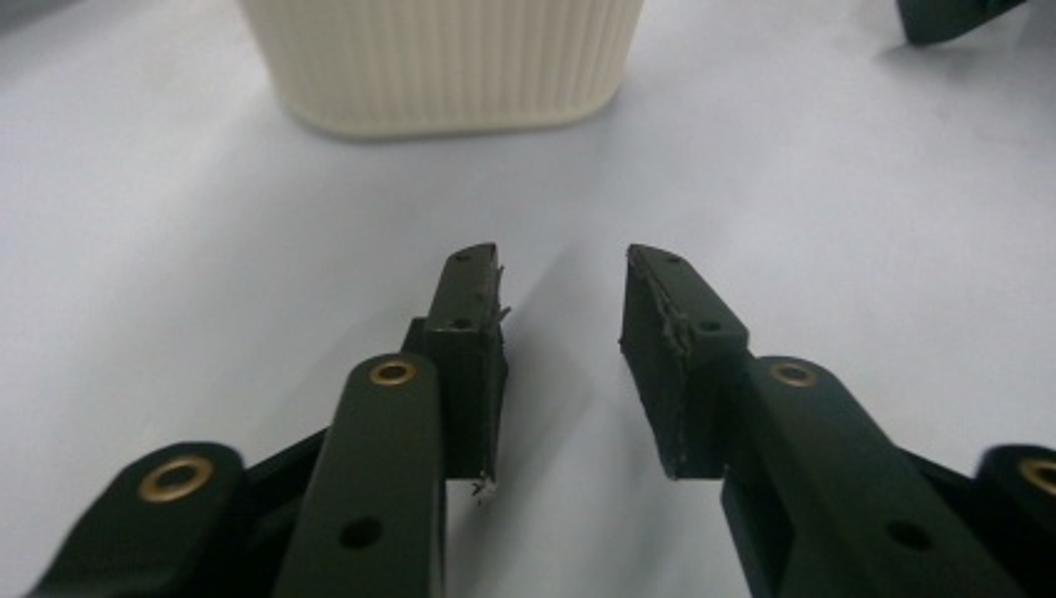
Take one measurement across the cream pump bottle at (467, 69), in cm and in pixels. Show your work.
True span: about 9.1 cm
Opposite edges: (270, 69), (623, 69)
Apparent span = 623 - 270 = 353 px
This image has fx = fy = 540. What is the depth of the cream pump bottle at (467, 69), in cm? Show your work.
Depth = focal length * true span / apparent span = 540 * 9.1 / 353 = 13.9 cm
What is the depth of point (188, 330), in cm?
11.9
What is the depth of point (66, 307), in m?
0.12
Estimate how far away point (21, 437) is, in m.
0.11
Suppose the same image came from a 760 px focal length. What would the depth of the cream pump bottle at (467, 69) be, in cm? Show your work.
Depth = focal length * true span / apparent span = 760 * 9.1 / 353 = 19.6 cm
